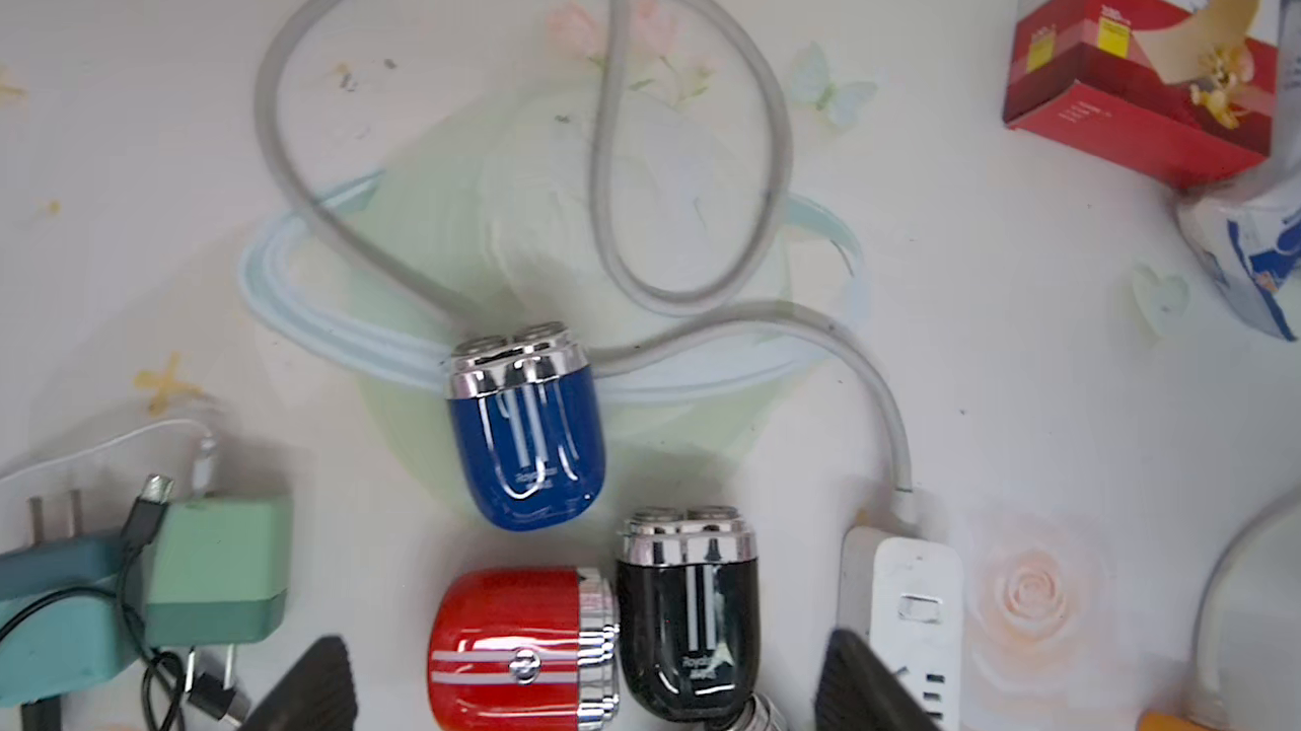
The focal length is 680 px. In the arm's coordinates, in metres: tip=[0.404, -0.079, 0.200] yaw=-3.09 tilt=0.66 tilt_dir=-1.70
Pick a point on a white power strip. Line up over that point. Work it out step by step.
White power strip: at (900, 586)
Spot straight below the gripper: (533, 519)
Gap right in the image ≈ 0.149 m
Gap up in the image ≈ -0.028 m
Image right, in the arm's axes = (cos(yaw), sin(yaw)) = (cos(-3.09), sin(-3.09)) = (-0.999, -0.052)
Image up, in the arm's axes = (-sin(yaw), cos(yaw)) = (0.052, -0.999)
Move = gap right * image right + gap up * image up = 0.149 * (-0.999, -0.052) + (-0.028) * (0.052, -0.999) = (-0.150, 0.020) m
Goal = tip + move = (0.404, -0.079) + (-0.150, 0.020) = (0.254, -0.059) m
Distance to move = sqrt((-0.150)^2 + 0.020^2) = 0.151 m
Lined up before moving (within 0.02 m)? 0.151 >= 0.02, so no
